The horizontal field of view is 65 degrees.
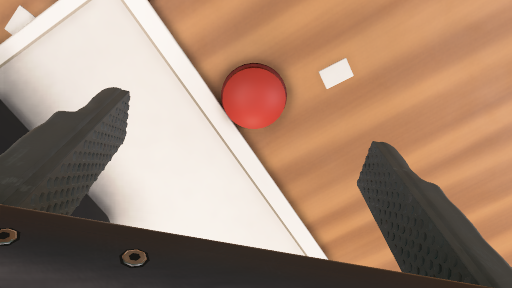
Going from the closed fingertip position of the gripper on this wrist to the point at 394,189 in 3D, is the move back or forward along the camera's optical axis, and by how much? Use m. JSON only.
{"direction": "back", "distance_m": 0.031}

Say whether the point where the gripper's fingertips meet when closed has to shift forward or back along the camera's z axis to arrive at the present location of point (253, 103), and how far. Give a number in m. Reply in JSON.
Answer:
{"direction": "forward", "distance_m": 0.087}

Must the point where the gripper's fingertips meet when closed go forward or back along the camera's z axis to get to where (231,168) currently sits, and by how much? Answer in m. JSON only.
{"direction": "forward", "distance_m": 0.124}

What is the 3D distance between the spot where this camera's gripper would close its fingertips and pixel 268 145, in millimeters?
119

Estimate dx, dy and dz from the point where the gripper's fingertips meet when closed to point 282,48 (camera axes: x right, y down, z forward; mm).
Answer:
(21, -64, 91)

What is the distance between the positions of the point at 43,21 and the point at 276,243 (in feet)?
0.78

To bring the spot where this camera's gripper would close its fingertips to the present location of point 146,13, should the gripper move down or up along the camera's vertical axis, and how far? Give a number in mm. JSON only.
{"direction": "up", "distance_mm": 83}

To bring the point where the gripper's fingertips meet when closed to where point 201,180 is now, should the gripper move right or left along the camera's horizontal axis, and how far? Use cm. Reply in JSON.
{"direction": "left", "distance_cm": 3.9}

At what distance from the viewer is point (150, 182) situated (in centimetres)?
31.3

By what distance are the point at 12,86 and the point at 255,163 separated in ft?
0.59

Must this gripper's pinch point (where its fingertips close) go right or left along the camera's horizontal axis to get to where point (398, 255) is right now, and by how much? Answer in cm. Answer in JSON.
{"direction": "right", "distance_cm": 5.4}

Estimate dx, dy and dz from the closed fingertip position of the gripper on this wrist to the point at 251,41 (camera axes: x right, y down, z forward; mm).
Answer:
(0, -68, 88)

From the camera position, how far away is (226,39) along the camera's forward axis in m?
0.27

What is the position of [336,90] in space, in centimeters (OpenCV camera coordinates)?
(5.8, -3.8, 28.9)

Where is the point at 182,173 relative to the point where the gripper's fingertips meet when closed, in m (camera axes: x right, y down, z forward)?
(-0.054, 0.025, 0.125)

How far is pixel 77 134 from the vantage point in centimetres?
12.6

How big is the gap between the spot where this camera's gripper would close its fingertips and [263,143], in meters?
0.12

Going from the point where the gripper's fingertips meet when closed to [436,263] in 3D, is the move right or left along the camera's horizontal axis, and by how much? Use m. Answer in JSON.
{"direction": "right", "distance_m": 0.057}

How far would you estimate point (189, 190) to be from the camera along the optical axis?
316mm

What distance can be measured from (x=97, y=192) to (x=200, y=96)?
0.380ft
